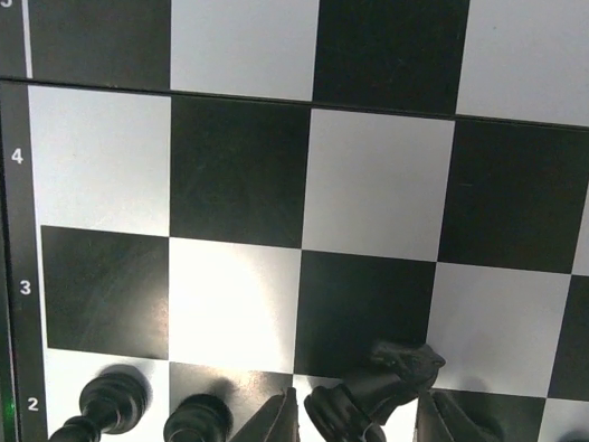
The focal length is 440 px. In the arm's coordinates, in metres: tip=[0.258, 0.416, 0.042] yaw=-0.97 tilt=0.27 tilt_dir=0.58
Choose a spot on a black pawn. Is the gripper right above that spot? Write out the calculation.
Black pawn: at (115, 398)
Going straight down, the gripper lands at: (357, 413)
Gap right in the picture ≈ -0.058 m
Gap up in the picture ≈ 0.000 m
Picture right, in the arm's axes = (cos(yaw), sin(yaw)) = (cos(-0.97), sin(-0.97)) = (0.565, -0.825)
Picture up, in the arm's axes = (-sin(yaw), cos(yaw)) = (0.825, 0.565)
Move = gap right × picture right + gap up × picture up = -0.058 × (0.565, -0.825) + 0.000 × (0.825, 0.565) = (-0.033, 0.048) m
New position = tip + move = (0.258, 0.416) + (-0.033, 0.048) = (0.225, 0.464) m
Distance to move = √((-0.033)² + 0.048²) = 0.058 m
Lined up (within 0.02 m)? 0.058 ≥ 0.02, so no
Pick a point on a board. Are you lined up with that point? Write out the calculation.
Board: at (256, 186)
Going straight down, the gripper lands at: (357, 413)
Gap right in the picture ≈ -0.023 m
Gap up in the picture ≈ 0.050 m
Picture right, in the arm's axes = (cos(yaw), sin(yaw)) = (cos(-0.97), sin(-0.97)) = (0.565, -0.825)
Picture up, in the arm's axes = (-sin(yaw), cos(yaw)) = (0.825, 0.565)
Move = gap right × picture right + gap up × picture up = -0.023 × (0.565, -0.825) + 0.050 × (0.825, 0.565) = (0.028, 0.047) m
New position = tip + move = (0.258, 0.416) + (0.028, 0.047) = (0.286, 0.463) m
Distance to move = √(0.028² + 0.047²) = 0.055 m
Lined up (within 0.02 m)? 0.055 ≥ 0.02, so no
